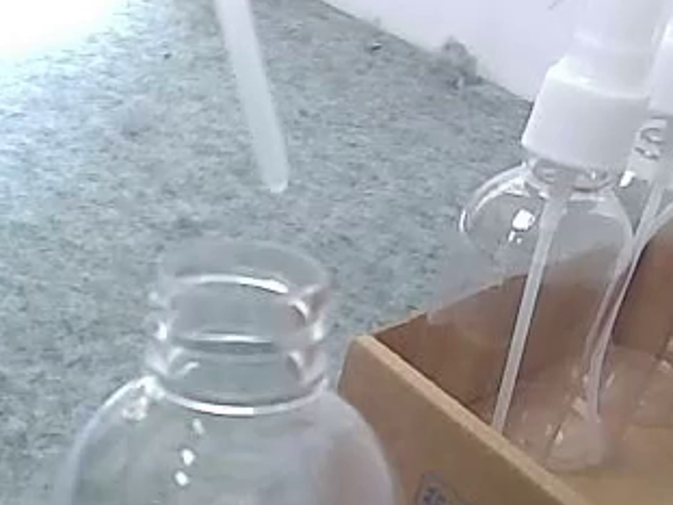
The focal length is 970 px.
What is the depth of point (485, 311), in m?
0.249
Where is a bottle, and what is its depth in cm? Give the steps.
Position in the image: (544, 228)
Edges: (497, 175), (628, 221)
Size in pixels = sqrt((628 - 497)^2 + (221 - 175)^2) = 139 px
Real size: about 3.2 cm
Depth = focal length * real size / size in pixels = 970 * 3.2 / 139 = 22.3 cm
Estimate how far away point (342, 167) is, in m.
0.463
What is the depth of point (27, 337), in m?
0.332
